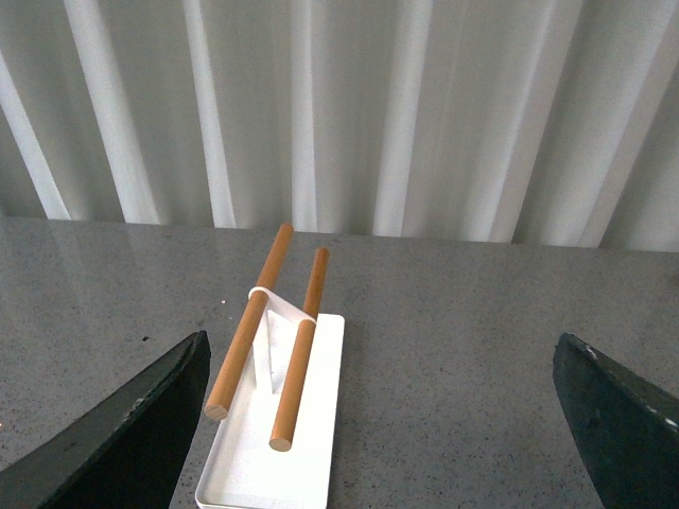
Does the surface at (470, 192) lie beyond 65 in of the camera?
no
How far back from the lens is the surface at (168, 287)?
about 23.0 in
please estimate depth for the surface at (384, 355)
about 19.3 in
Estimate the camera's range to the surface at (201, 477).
about 13.6 in
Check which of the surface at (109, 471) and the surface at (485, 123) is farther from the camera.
the surface at (485, 123)
